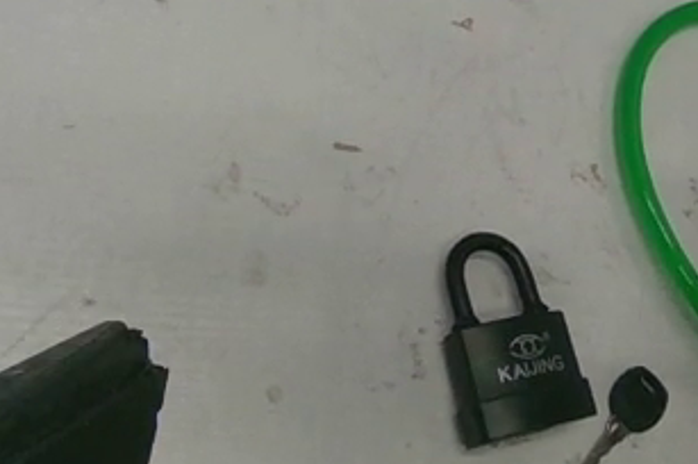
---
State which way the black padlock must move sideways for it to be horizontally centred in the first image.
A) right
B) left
B
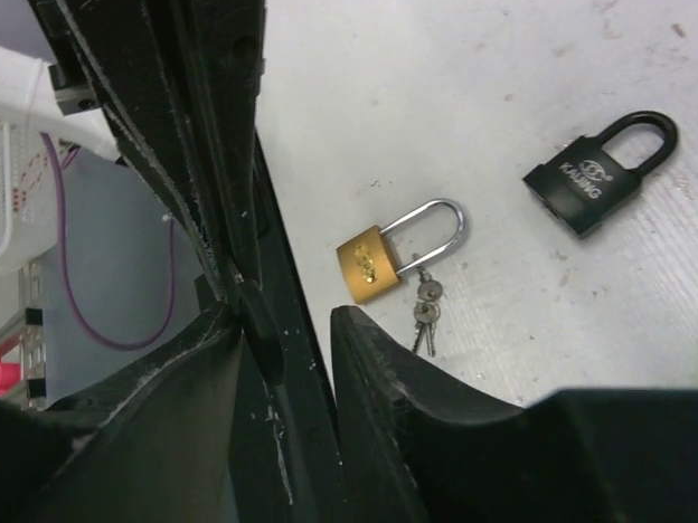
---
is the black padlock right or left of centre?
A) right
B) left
A
